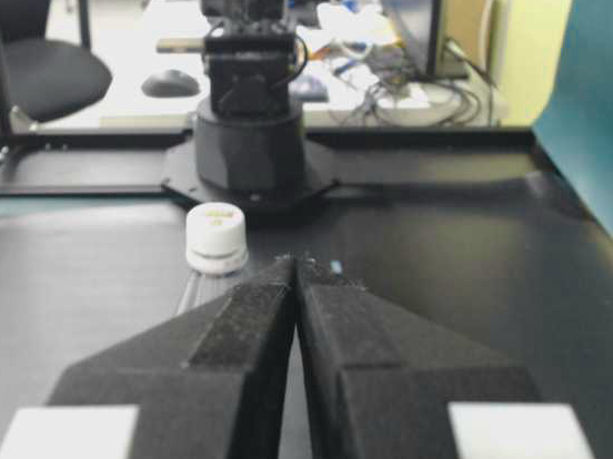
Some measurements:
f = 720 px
### Find the distance between the cap seen at (214, 237) and the camera.
A: 0.661 m
B: 0.203 m
C: 1.191 m
D: 0.367 m
D

### Find the distance between the surface at (44, 291) and the camera.
A: 2.150 m
B: 1.187 m
C: 0.655 m
D: 0.362 m
C

### Find the distance between the surface at (39, 246) and the camera.
A: 0.461 m
B: 0.185 m
C: 0.729 m
D: 0.292 m
C

### Find the distance between the surface at (582, 406) and the camera.
A: 1.344 m
B: 0.519 m
C: 0.836 m
B

### Find the distance between the surface at (108, 9) and the camera.
A: 0.903 m
B: 0.484 m
C: 3.142 m
D: 1.684 m
C

### Find the distance between the surface at (462, 20) and the camera.
A: 0.626 m
B: 1.998 m
C: 3.569 m
D: 1.118 m
B

### Distance to the surface at (610, 212) exceeds distance to the surface at (322, 400) by how much?
A: 1.132 m
B: 0.638 m
B

